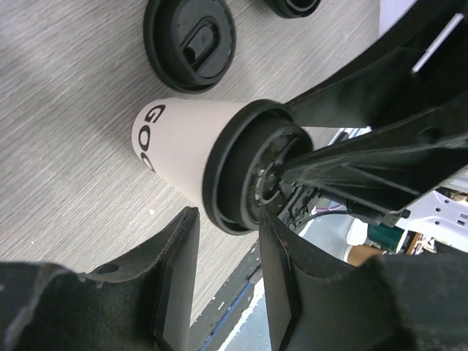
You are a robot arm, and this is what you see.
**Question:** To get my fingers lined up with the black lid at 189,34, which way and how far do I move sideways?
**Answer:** 3.0 cm left

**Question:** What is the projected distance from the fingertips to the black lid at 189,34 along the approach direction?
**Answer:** 14.2 cm

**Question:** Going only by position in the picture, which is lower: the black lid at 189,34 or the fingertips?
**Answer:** the fingertips

